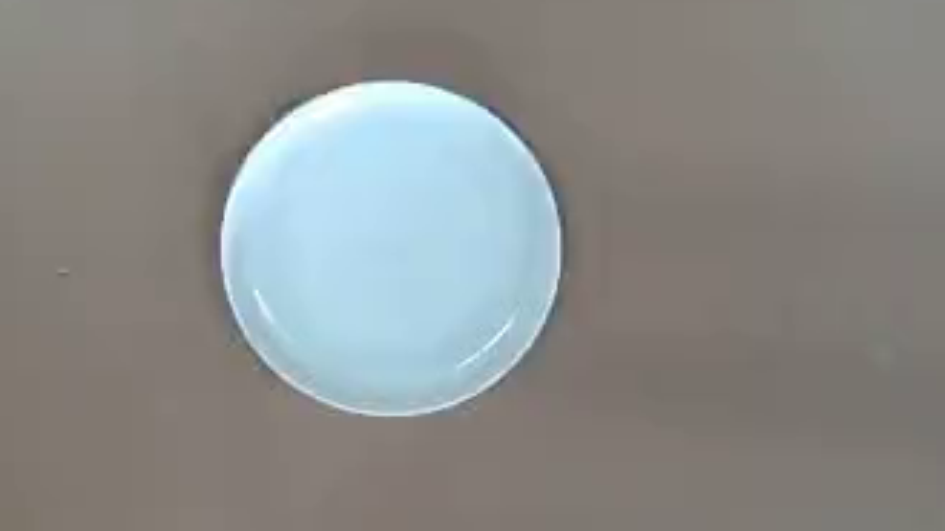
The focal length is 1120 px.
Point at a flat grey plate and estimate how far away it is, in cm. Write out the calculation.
Position in the image: (394, 248)
Endpoints: (219, 249), (564, 249)
Span in pixels = 564 − 219 = 345 px
Physical span ≈ 18.9 cm
Distance = focal length × physical span / span in pixels = 1120 × 18.9 / 345 = 61.4 cm
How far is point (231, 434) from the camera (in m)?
0.652
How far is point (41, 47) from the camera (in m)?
0.602
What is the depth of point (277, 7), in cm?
59.9
